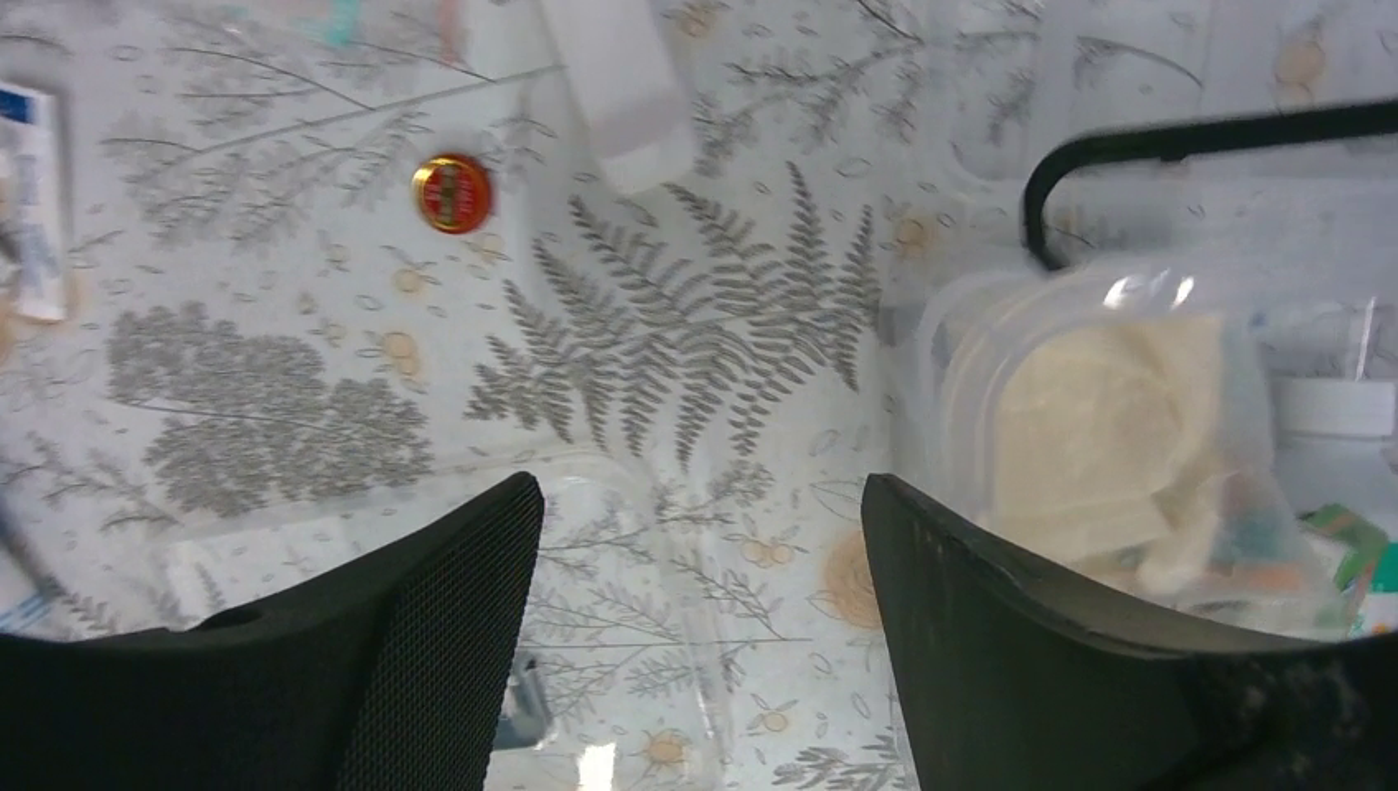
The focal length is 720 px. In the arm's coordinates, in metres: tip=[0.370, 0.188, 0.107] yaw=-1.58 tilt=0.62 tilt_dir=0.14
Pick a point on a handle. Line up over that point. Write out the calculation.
Handle: at (1153, 144)
Spot straight below the gripper: (736, 379)
Offset right in the picture ≈ 0.126 m
Offset up in the picture ≈ 0.076 m
Picture right, in the arm's axes = (cos(yaw), sin(yaw)) = (cos(-1.58), sin(-1.58)) = (-0.009, -1.000)
Picture up, in the arm's axes = (-sin(yaw), cos(yaw)) = (1.000, -0.009)
Move = offset right · picture right + offset up · picture up = 0.126 · (-0.009, -1.000) + 0.076 · (1.000, -0.009) = (0.075, -0.127) m
Target = tip + move = (0.370, 0.188) + (0.075, -0.127) = (0.445, 0.061) m
Distance to move = √(0.075² + (-0.127)²) = 0.147 m
Already lined up (within 0.02 m)? 0.147 ≥ 0.02, so no
